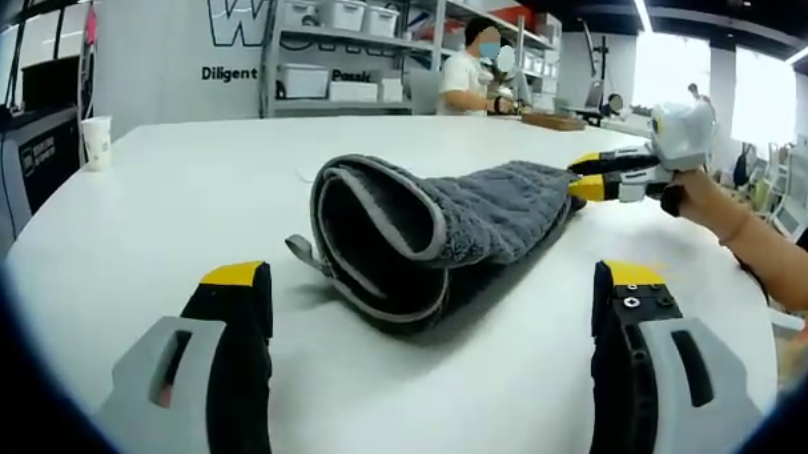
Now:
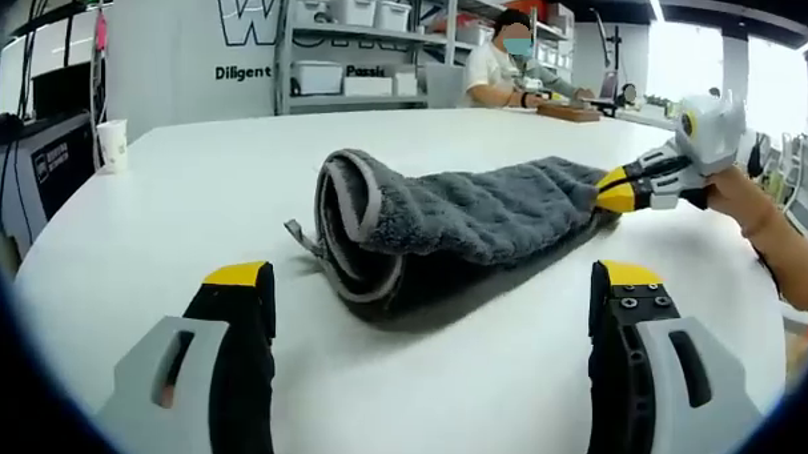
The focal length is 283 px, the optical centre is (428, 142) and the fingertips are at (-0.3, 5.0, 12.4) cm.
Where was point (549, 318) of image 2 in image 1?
[537, 318]
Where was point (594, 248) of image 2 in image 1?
[575, 246]
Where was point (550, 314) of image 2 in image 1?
[540, 314]
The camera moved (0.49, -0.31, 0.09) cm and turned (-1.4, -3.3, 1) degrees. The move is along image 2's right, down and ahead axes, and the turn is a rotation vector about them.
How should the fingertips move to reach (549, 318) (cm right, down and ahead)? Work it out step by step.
Match in image 1: (537, 318)
Lens distortion: too large to triangulate
Depth by eye ≈ 14.7 cm
Right of the camera ≈ 7.9 cm
Down from the camera ≈ 11.6 cm
Offset = (right, down, depth) − fingertips = (7.9, 11.6, 14.7) − (-0.3, 5.0, 12.4) = (8.2, 6.6, 2.3) cm
Between the fingers? no
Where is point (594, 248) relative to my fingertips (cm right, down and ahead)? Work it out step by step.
Match in image 1: (575, 246)
Lens distortion: too large to triangulate
Depth by eye ≈ 22.6 cm
Right of the camera ≈ 16.1 cm
Down from the camera ≈ 10.3 cm
Offset = (right, down, depth) − fingertips = (16.1, 10.3, 22.6) − (-0.3, 5.0, 12.4) = (16.4, 5.3, 10.2) cm
Between the fingers? no
